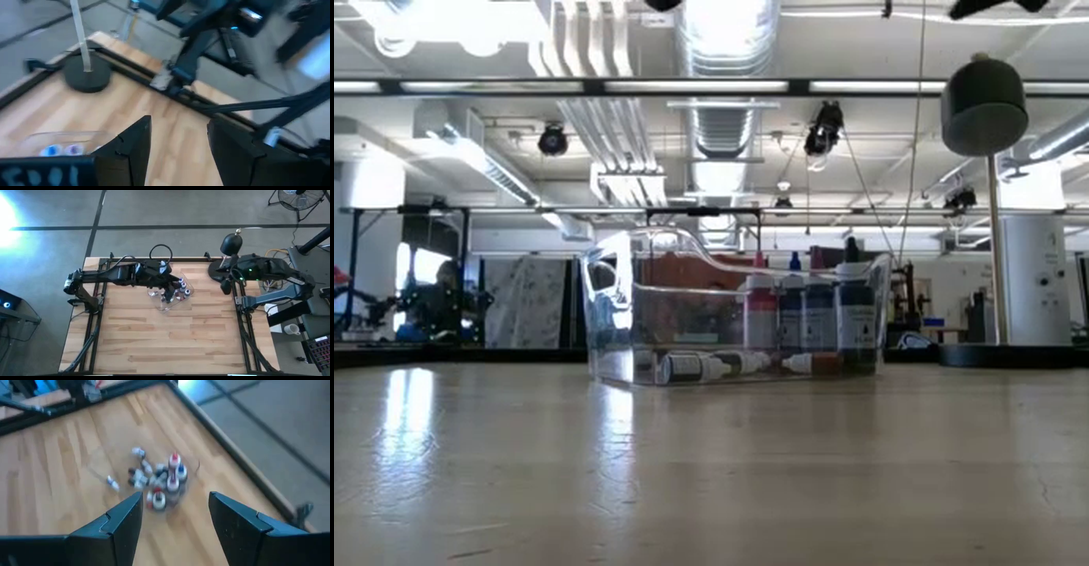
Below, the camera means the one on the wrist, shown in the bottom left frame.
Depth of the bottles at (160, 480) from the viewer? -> 48.5 cm
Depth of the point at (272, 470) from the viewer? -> 150.8 cm
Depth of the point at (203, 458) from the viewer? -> 53.1 cm
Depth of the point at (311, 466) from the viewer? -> 151.3 cm
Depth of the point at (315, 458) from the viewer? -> 155.5 cm
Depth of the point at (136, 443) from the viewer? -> 57.2 cm
